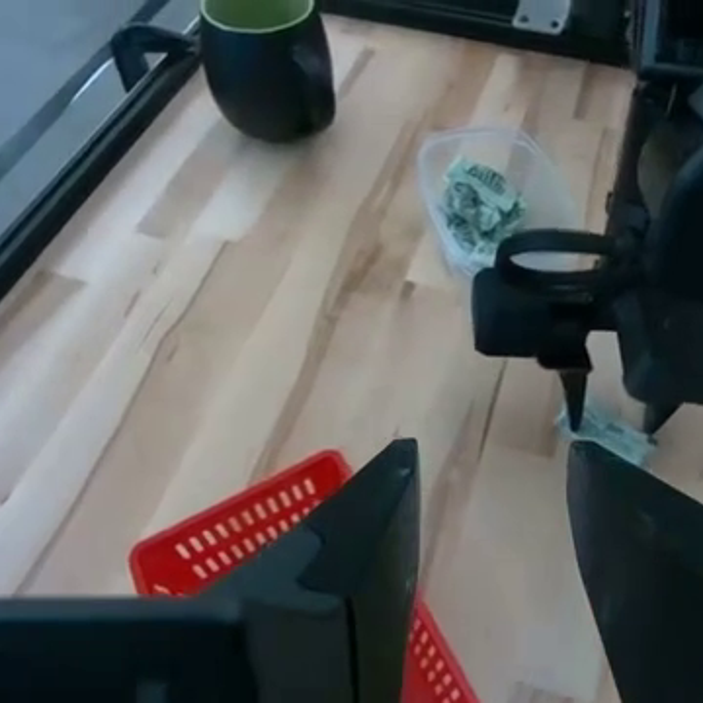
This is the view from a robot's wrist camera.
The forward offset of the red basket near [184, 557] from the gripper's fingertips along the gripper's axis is 6.7in.
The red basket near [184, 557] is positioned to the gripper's left.
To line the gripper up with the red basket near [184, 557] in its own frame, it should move 5.6in to the left and 5.9in down.
